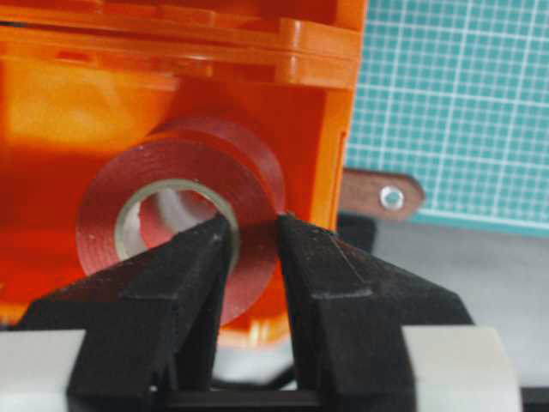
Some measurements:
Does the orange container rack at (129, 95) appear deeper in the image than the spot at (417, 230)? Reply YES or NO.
NO
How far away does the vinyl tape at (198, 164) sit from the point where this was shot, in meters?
0.156 m
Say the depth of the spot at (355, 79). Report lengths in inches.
8.1 in
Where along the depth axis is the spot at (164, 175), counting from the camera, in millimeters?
157 mm
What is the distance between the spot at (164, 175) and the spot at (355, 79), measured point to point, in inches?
3.5 in
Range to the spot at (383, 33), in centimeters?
43.6 cm
